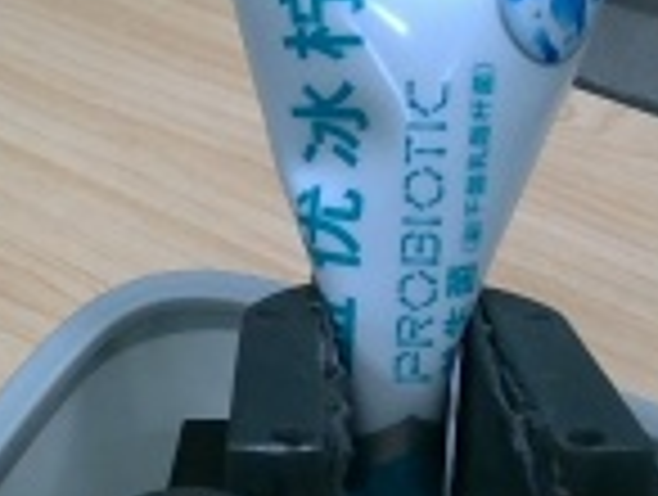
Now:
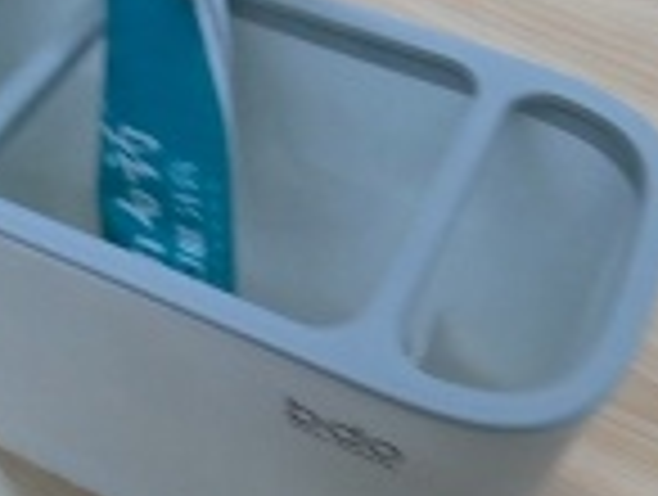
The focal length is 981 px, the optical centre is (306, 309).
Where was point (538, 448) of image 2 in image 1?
out of view
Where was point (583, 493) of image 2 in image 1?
out of view
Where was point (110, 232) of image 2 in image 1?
out of view
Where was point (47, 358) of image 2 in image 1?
out of view
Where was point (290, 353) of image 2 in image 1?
out of view
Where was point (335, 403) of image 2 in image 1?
out of view
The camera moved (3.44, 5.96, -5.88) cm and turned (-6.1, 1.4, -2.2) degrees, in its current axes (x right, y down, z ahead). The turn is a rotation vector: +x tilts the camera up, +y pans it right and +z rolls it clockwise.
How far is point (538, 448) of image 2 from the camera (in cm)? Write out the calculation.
Match in image 1: out of view, so can't triangulate
Depth ≈ 14.9 cm
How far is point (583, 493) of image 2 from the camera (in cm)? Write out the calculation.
Match in image 1: out of view, so can't triangulate
Depth ≈ 25.9 cm
